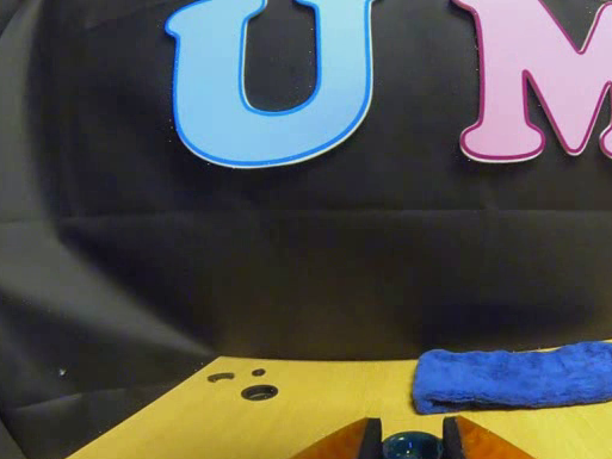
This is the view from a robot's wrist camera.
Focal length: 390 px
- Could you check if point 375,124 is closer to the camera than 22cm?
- No.
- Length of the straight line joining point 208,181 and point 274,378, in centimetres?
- 34.7cm.
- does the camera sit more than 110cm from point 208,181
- No.
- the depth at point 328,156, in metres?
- 0.489m.
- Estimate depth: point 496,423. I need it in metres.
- 0.341m.
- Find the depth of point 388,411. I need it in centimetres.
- 42.4cm.
